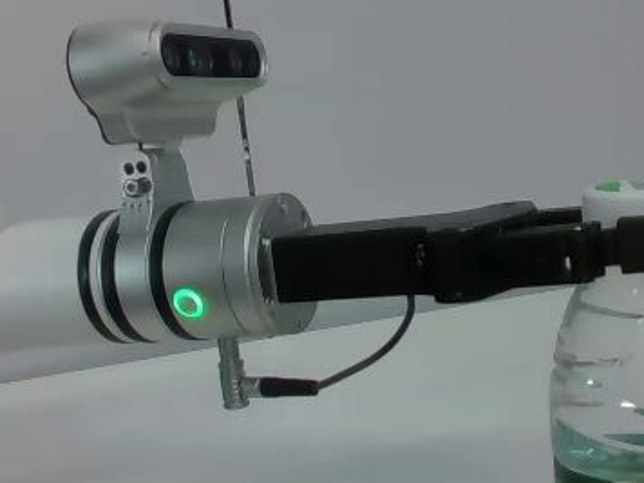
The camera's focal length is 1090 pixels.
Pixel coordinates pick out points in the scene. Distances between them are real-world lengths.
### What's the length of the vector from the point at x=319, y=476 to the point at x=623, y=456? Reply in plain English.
As the crow flies, the point at x=319, y=476 to the point at x=623, y=456 is 235 mm.

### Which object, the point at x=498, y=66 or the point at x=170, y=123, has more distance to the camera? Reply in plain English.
Of the point at x=498, y=66 and the point at x=170, y=123, the camera is farther from the point at x=498, y=66.

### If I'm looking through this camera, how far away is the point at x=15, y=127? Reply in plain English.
By my estimate, the point at x=15, y=127 is 720 mm from the camera.

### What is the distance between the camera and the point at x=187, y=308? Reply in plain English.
Looking through the camera, the point at x=187, y=308 is about 439 mm away.

